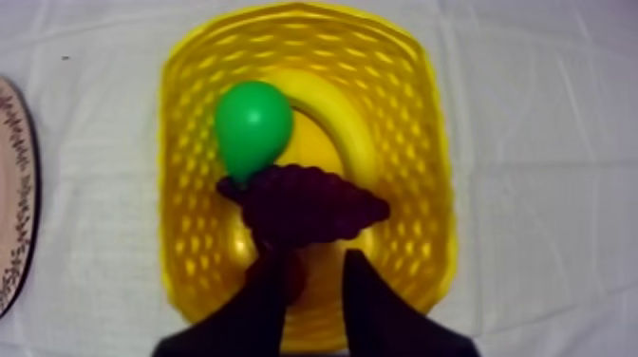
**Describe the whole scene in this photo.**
A yellow woven-look plastic basket sits on a white cloth, holding a banana, a smooth green pear-shaped item, a bunch of dark purple grapes and a dark red rounded object. Two dark gripper fingers reach in from the bottom edge. Part of a round, pale item with a patterned rim shows at the left.

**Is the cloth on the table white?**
Yes, it is white.

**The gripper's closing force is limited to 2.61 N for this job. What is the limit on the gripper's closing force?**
The closing force is limited to 2.61 N.

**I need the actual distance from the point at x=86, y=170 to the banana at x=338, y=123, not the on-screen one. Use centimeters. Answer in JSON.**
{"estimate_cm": 23.9}

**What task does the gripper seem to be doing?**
Picking or placing fruit in a basket

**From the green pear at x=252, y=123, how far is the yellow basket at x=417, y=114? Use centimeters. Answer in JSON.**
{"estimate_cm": 11.3}

